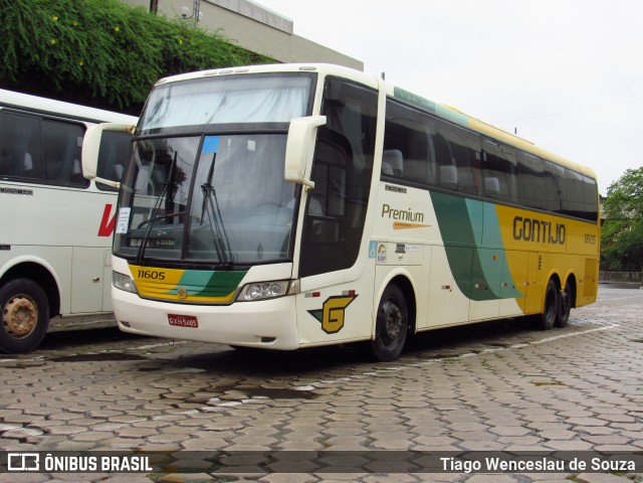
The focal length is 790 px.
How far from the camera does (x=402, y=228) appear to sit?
10.1 m

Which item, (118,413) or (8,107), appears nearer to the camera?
(118,413)

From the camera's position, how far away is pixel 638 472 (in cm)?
503

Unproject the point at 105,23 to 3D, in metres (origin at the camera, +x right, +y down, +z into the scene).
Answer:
(-4.63, -4.67, 16.94)

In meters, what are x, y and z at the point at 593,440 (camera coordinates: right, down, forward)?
(2.02, 1.47, 5.86)

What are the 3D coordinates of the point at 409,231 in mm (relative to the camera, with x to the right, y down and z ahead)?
(1150, -125, 10320)

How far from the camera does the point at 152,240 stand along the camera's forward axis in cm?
855

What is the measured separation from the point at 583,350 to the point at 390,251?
4.19 meters

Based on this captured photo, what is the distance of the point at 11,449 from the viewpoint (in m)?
5.23

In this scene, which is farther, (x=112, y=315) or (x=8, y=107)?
(x=112, y=315)

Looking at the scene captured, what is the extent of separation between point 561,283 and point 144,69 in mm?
10319

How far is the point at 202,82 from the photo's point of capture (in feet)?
29.7

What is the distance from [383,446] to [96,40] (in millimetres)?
13401

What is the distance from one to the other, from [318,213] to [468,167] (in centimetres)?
453

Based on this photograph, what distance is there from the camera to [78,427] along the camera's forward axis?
19.3ft

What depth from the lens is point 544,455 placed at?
5.38 metres

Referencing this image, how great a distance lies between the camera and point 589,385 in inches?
332

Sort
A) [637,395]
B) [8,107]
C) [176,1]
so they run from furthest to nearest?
1. [176,1]
2. [8,107]
3. [637,395]

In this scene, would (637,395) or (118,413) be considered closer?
(118,413)

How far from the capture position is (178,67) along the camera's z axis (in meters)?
19.9

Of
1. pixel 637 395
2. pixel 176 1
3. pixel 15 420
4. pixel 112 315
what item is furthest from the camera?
pixel 176 1

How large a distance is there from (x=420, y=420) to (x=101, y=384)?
128 inches

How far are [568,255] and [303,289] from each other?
34.2 feet
